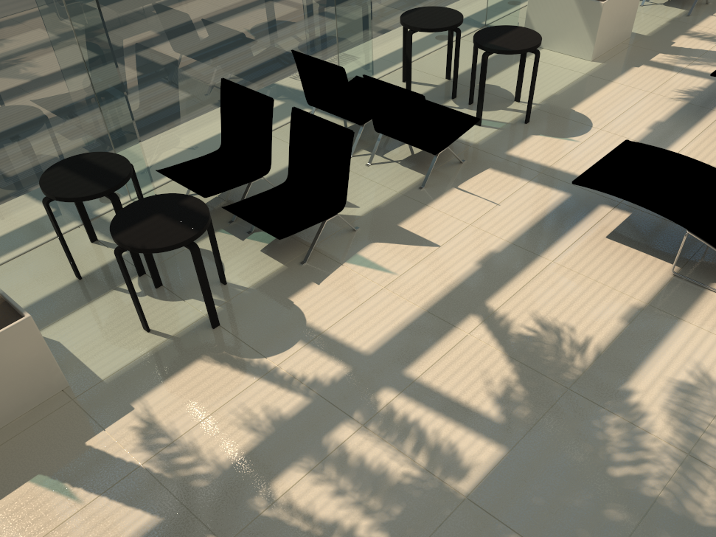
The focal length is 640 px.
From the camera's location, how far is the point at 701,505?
3.45 meters

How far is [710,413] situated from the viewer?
13.1 ft

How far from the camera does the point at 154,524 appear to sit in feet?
11.5

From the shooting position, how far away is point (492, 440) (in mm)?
3880

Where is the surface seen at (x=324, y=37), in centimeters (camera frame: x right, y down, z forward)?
(-35, -240, 739)

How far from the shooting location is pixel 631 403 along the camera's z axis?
4.08 m

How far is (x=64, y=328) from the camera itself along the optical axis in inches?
192

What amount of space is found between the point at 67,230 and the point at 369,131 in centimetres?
320

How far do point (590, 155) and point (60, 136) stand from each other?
4.85 metres

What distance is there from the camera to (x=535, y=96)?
772 centimetres

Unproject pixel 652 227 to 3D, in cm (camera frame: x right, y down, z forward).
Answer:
(252, -34, 562)

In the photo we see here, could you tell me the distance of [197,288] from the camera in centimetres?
521

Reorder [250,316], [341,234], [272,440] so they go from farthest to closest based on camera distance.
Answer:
1. [341,234]
2. [250,316]
3. [272,440]

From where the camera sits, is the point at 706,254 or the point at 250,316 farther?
the point at 706,254

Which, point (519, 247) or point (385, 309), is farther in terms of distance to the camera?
point (519, 247)

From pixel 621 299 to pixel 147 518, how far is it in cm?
370

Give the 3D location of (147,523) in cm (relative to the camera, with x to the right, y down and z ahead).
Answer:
(-121, 145, 351)

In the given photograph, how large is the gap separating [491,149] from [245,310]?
3240 mm

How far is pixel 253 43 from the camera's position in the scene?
6.72 m

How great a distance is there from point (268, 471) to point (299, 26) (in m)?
4.91

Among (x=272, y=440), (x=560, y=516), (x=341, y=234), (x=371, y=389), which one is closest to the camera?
(x=560, y=516)

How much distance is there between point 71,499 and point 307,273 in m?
2.48

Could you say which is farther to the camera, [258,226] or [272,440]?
[258,226]
